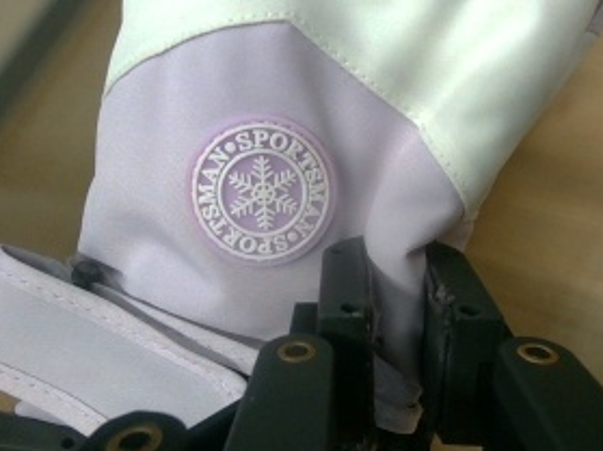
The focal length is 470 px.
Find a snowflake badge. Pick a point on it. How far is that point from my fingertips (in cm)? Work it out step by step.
Where the fingertips would meet: pixel (380, 285), depth: about 11.2 cm
Snowflake badge: pixel (262, 186), depth: about 9.1 cm
Ahead = object depth - fingertip depth = 9.1 - 11.2 = -2.1 cm
Right of the fingertips: about -2.4 cm
Down from the fingertips: about -2.0 cm
Straight-line distance = sqrt(ahead^2 + right^2 + down^2) = sqrt((-2.1)^2 + (-2.4)^2 + (-2.0)^2) = 3.8 cm
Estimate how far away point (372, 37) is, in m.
0.08
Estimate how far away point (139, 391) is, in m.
0.10
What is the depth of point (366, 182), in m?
0.09
